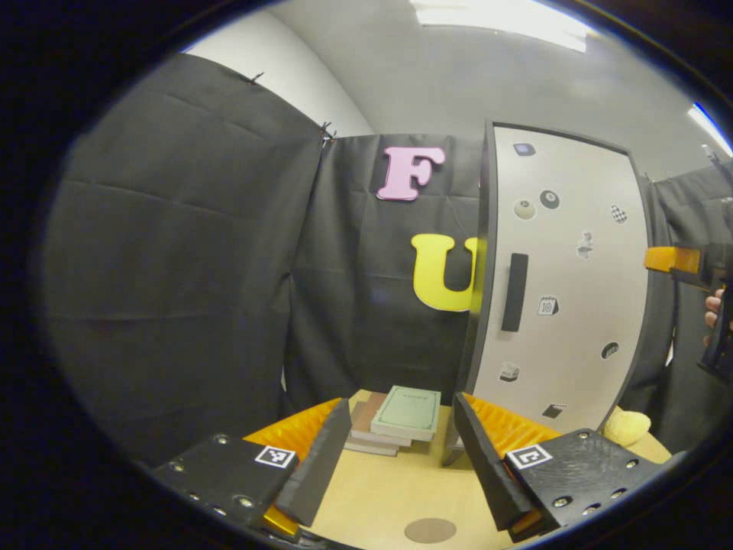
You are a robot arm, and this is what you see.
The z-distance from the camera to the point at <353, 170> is 110.2 centimetres.
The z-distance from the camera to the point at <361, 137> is 114.0 centimetres.
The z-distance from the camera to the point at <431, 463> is 46.6 centimetres.
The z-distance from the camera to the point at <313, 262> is 105.0 centimetres.
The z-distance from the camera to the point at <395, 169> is 104.5 centimetres.
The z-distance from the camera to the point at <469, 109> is 181.3 centimetres.
